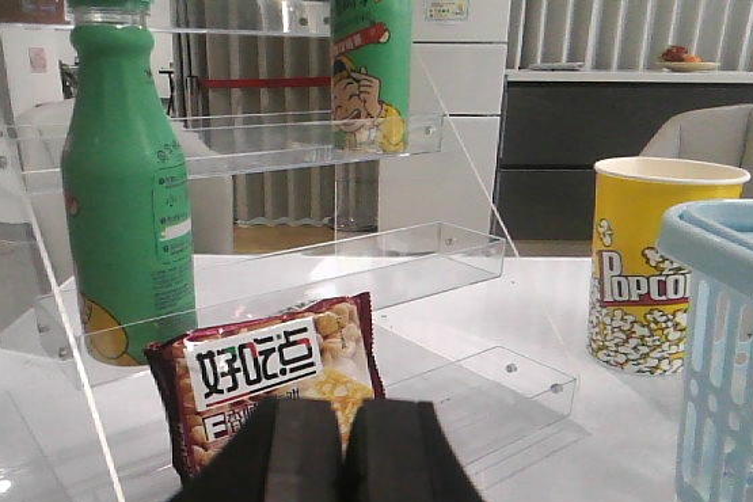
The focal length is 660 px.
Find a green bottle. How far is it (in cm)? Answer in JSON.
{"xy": [125, 202], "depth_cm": 35.1}
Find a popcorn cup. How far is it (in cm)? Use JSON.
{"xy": [650, 265], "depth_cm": 55.9}
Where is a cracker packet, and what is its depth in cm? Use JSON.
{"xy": [276, 381], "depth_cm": 37.5}
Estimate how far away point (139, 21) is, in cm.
34.0
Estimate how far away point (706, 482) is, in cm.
38.2
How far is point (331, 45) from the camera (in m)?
0.54
